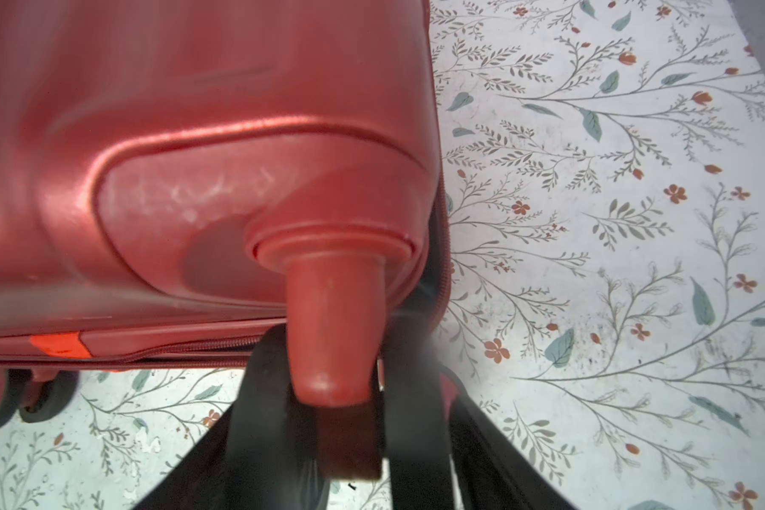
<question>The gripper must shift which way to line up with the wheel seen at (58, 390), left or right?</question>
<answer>left</answer>
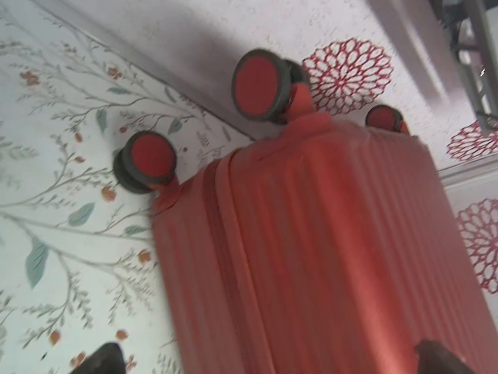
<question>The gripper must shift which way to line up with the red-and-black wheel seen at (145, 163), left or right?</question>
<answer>left</answer>
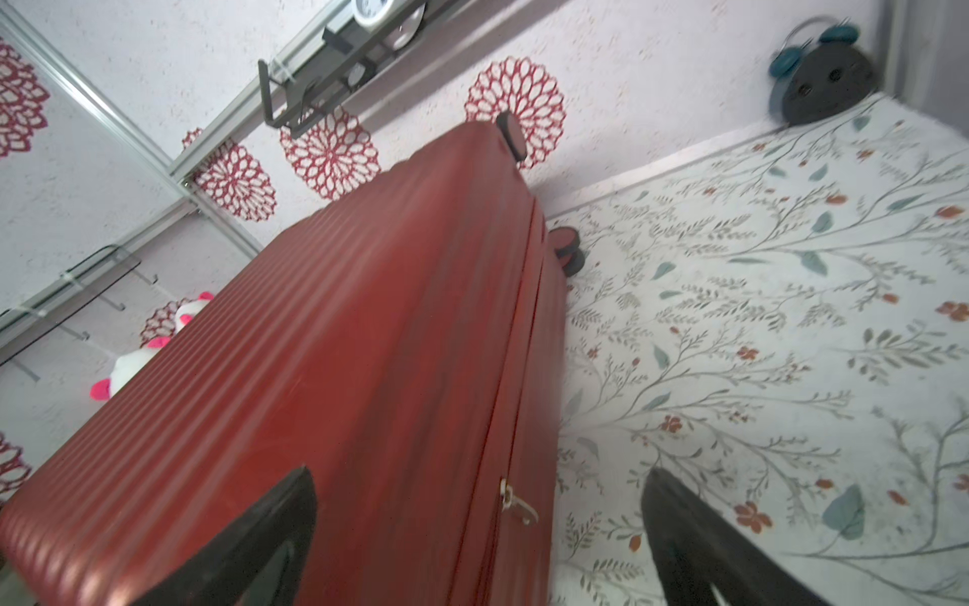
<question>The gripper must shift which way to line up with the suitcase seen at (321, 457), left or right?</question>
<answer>left</answer>
